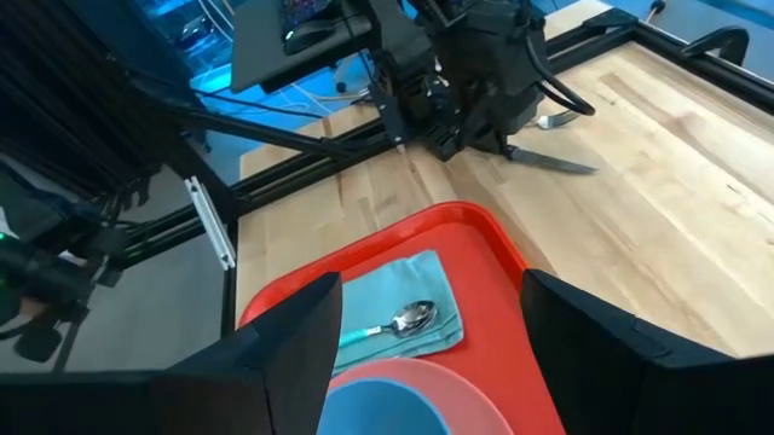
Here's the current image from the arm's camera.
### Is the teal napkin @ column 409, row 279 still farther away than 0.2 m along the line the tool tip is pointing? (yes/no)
Yes

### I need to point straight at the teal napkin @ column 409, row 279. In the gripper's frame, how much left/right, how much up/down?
0.007 m to the right, 0.180 m down

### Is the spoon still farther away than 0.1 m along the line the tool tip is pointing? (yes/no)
Yes

